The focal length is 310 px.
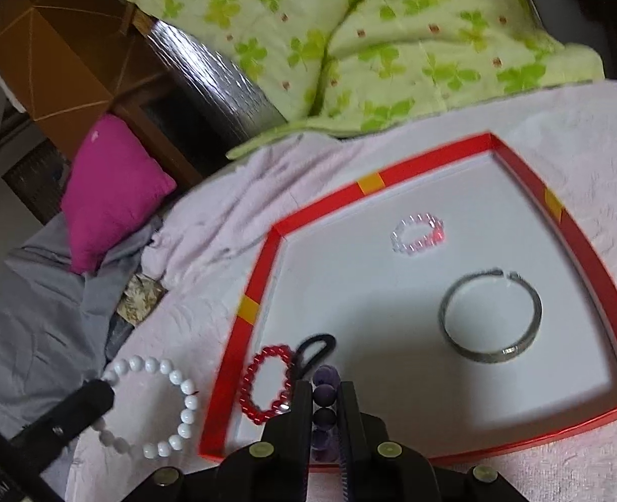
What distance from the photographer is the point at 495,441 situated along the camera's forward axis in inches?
4.17

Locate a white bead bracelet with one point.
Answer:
(164, 408)

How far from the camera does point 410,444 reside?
129 millimetres

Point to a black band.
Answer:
(315,347)

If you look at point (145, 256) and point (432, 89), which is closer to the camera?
point (432, 89)

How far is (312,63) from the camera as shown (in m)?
0.645

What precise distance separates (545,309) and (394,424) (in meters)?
0.109

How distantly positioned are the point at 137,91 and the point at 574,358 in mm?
1073

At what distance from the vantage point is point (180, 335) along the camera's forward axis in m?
0.384

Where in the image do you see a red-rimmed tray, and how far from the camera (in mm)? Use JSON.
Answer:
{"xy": [582, 246], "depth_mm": 126}

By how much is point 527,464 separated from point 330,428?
97 millimetres

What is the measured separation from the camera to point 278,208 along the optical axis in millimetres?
474

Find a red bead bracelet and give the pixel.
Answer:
(265, 383)

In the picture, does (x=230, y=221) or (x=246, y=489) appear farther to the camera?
(x=230, y=221)

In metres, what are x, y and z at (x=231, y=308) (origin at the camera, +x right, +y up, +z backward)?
(-0.089, -0.064, -0.346)

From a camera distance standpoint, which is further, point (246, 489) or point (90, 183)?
point (90, 183)

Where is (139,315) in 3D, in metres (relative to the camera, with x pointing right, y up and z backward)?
(-0.352, -0.119, -0.565)

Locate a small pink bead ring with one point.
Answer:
(418, 234)

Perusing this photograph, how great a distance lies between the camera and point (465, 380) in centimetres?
13.8

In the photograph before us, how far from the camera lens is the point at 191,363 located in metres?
0.315

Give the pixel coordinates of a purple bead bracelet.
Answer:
[326,395]

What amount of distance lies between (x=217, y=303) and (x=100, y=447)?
1.002ft

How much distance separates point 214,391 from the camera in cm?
21.0
